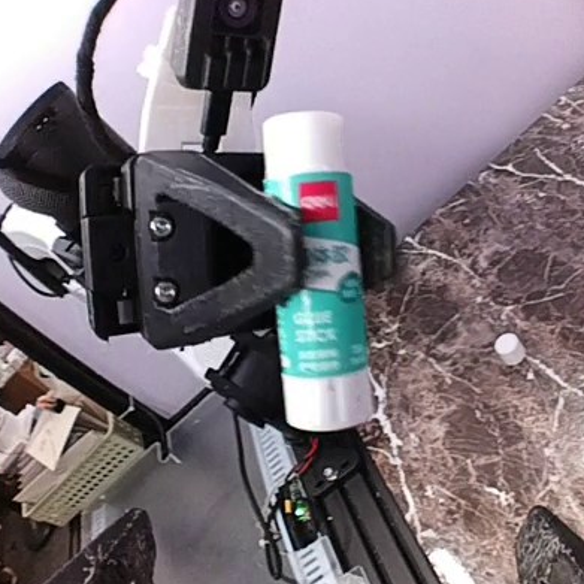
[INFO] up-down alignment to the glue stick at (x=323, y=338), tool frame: 2 cm up
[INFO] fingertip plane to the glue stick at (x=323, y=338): 4 cm
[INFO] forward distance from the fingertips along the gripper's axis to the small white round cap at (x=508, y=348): 33 cm
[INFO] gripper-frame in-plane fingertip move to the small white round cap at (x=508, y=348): 16 cm right; 17 cm down
